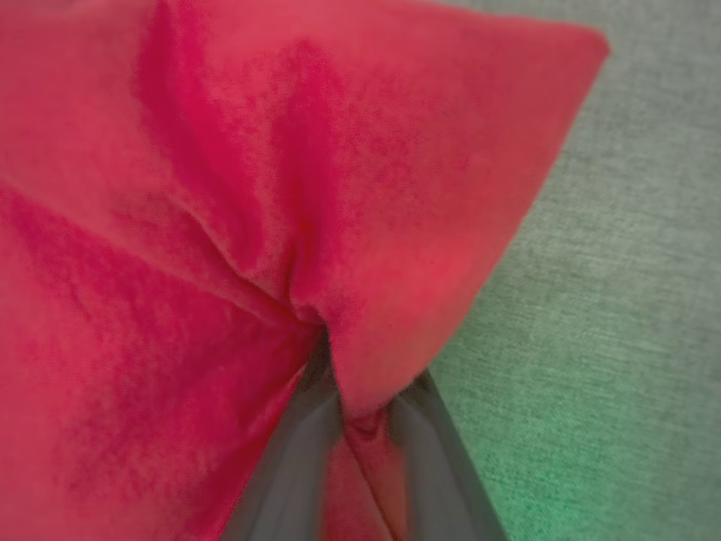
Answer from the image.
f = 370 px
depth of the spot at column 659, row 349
Roughly 8.5cm
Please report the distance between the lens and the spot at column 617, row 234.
Roughly 8.7cm
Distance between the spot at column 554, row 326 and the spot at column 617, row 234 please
Roughly 2.6cm
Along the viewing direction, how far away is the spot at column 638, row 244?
Roughly 8.7cm
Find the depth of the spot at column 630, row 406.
Roughly 8.5cm
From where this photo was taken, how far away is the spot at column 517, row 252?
Roughly 9.0cm
